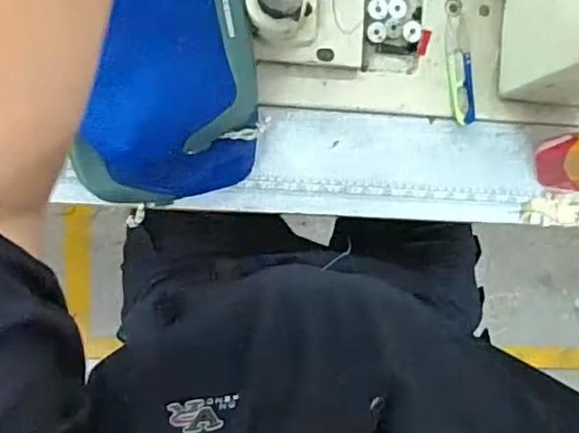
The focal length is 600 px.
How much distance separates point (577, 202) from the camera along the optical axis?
2.365 ft

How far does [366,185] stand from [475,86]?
17.0cm

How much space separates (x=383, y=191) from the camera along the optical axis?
0.694 m

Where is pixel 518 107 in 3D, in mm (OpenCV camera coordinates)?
(266, -125, 703)

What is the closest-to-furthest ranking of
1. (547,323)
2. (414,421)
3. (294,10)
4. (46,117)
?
(46,117)
(414,421)
(294,10)
(547,323)

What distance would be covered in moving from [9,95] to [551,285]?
150.9cm

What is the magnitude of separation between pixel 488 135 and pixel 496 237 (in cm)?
95.5

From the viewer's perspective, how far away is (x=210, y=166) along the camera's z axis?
24.93 inches

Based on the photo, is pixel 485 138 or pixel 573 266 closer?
pixel 485 138

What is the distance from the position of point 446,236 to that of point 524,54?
277 mm

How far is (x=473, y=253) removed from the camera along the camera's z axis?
0.837 meters

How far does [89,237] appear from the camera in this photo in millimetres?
1393

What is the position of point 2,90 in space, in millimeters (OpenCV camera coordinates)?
(-125, -54, 270)

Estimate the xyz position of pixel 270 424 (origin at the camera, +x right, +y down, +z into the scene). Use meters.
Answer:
(-0.008, 0.093, 0.259)

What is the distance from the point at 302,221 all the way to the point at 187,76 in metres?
0.883

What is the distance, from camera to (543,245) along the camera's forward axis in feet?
5.014

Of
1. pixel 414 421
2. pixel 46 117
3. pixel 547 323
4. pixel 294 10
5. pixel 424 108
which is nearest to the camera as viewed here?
pixel 46 117

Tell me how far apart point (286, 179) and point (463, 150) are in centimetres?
20.9

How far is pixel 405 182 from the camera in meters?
0.699

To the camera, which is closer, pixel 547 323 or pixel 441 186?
pixel 441 186

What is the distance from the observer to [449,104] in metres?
0.690

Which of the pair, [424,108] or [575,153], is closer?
[575,153]

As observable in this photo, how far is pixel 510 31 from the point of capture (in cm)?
68.1
